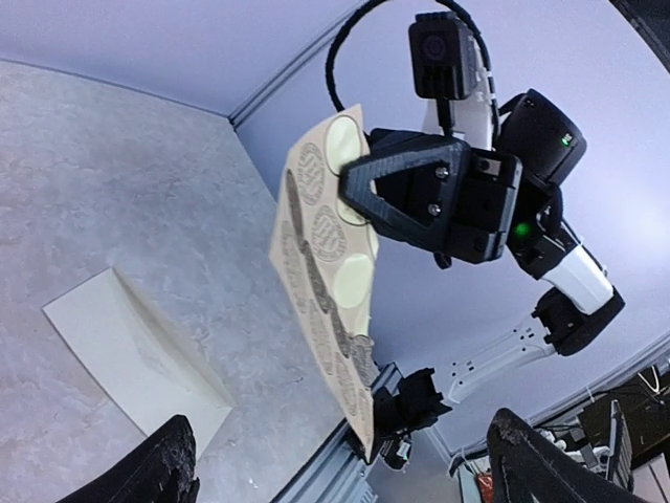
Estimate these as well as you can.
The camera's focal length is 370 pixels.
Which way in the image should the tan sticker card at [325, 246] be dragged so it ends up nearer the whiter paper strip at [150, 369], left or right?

left

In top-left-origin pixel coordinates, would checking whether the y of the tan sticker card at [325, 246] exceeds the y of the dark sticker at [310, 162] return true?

yes

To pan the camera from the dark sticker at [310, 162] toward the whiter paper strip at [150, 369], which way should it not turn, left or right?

right

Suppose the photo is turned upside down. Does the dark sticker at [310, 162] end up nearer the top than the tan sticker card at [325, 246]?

no

